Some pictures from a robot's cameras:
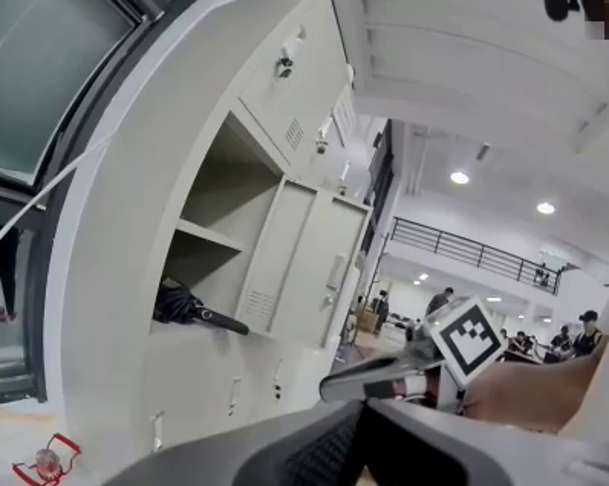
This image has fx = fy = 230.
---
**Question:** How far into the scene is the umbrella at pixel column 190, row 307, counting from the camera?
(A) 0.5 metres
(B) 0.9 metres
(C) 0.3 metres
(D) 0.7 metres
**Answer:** A

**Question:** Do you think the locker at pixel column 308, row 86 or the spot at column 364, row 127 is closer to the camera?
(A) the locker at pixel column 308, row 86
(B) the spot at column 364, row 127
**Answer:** A

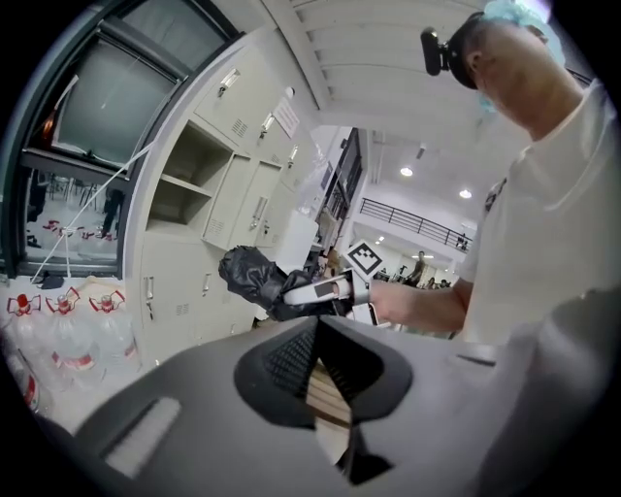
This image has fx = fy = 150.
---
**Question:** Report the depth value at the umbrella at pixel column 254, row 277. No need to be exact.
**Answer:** 0.2 metres

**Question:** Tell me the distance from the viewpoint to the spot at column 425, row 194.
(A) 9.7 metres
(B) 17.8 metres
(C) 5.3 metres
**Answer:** C

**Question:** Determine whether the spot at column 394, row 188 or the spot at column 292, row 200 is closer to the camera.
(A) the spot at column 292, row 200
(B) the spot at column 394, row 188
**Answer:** A

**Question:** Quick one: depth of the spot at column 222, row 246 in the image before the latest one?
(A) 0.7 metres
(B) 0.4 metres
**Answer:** A

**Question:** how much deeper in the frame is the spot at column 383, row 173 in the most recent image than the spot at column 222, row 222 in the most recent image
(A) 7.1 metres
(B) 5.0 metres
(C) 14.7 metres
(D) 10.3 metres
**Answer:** B

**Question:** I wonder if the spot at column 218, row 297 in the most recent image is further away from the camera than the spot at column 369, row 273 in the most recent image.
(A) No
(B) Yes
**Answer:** B

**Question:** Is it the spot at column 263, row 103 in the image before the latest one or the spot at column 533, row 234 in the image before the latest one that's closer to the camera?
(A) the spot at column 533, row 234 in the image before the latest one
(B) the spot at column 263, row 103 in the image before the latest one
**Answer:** B

